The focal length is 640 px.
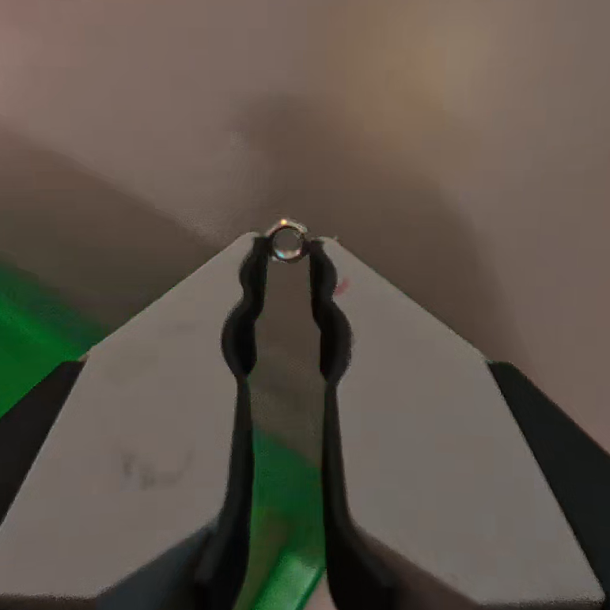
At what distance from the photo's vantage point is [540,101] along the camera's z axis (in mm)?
267

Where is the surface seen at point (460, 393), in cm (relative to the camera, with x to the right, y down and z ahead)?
(2.2, 1.2, 9.1)

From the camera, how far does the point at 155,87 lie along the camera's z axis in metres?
0.31

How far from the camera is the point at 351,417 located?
0.09 metres

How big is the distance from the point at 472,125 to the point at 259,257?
0.18 m

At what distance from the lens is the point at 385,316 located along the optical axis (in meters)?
0.11

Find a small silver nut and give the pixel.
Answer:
(284, 245)

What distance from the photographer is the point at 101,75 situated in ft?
1.03

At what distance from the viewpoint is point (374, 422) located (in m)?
0.09

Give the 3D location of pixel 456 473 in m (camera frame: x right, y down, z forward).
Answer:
(0.018, 0.020, 0.078)

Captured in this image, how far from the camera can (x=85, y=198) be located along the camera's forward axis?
312mm

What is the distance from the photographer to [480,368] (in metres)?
0.10
